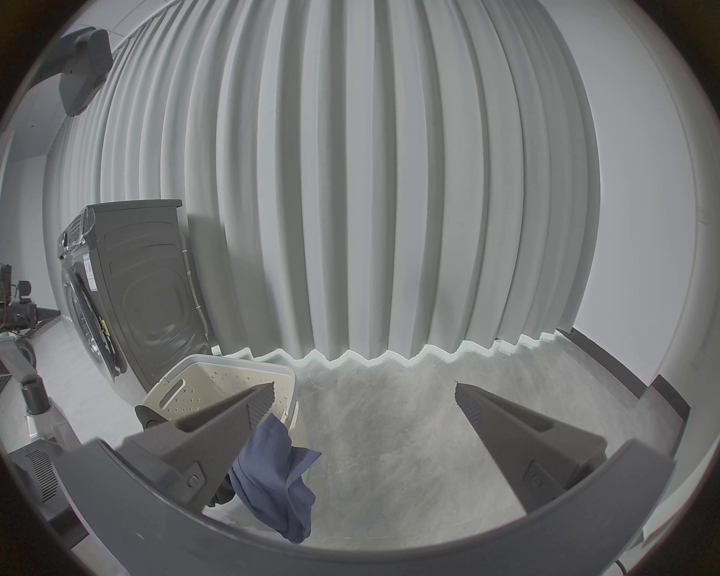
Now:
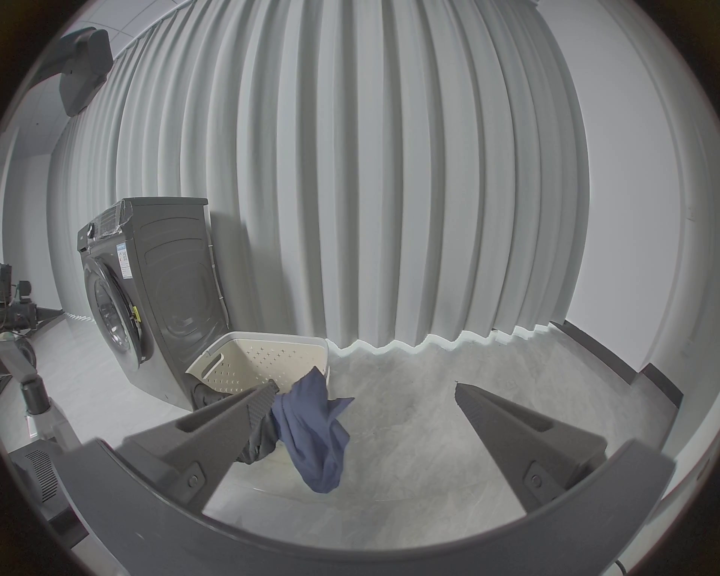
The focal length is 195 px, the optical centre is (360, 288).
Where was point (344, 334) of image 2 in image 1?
[333, 346]
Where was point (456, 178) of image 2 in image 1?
[457, 172]
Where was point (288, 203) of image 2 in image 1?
[268, 202]
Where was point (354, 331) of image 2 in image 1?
[343, 342]
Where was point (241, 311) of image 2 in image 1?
[222, 318]
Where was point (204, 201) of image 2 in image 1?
[177, 204]
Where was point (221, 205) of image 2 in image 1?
[199, 206]
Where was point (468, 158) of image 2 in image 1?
[470, 149]
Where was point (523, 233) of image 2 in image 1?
[531, 234]
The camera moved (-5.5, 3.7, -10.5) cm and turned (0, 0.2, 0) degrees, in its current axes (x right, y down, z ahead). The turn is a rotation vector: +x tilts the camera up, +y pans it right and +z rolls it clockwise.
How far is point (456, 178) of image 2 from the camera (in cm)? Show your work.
Same point in image 1: (457, 172)
Lens distortion: too large to triangulate
Depth by eye ≈ 81.0 cm
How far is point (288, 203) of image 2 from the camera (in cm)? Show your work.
Same point in image 1: (268, 202)
Lens distortion: too large to triangulate
Depth by eye ≈ 83.0 cm
